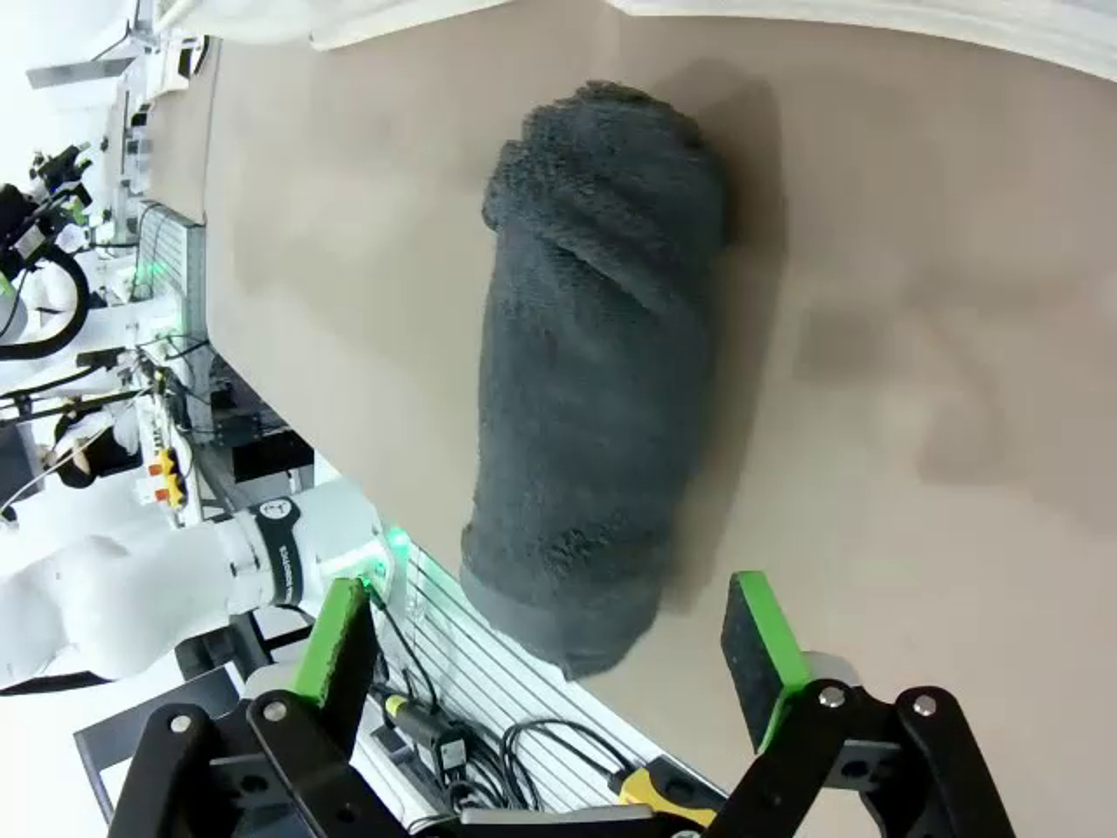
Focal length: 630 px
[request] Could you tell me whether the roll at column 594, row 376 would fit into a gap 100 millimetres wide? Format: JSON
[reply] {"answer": true}
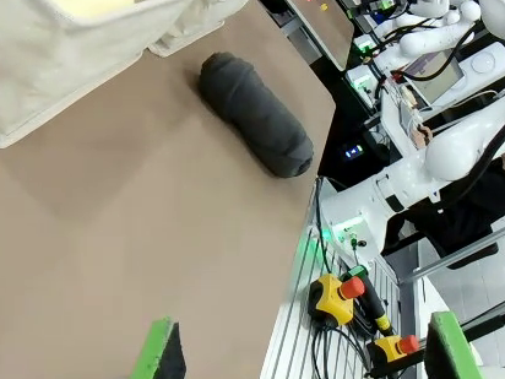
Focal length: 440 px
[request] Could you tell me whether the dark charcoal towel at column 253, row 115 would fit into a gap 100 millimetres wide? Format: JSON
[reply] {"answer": true}
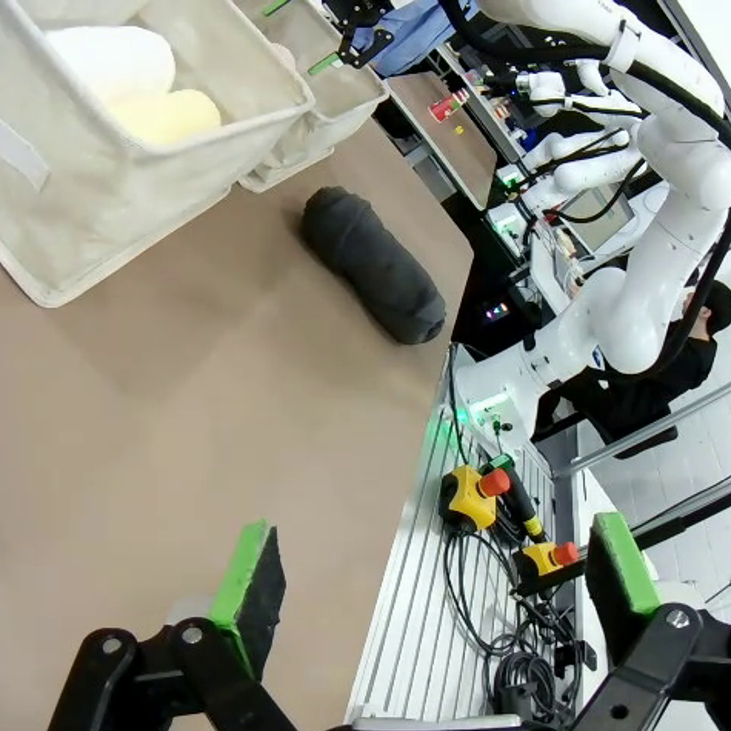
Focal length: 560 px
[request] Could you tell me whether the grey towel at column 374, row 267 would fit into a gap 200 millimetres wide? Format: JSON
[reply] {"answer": true}
